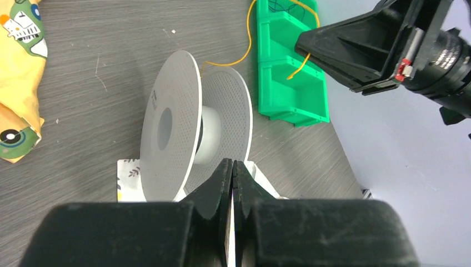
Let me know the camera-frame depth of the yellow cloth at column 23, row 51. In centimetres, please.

30.0

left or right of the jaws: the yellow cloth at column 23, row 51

left

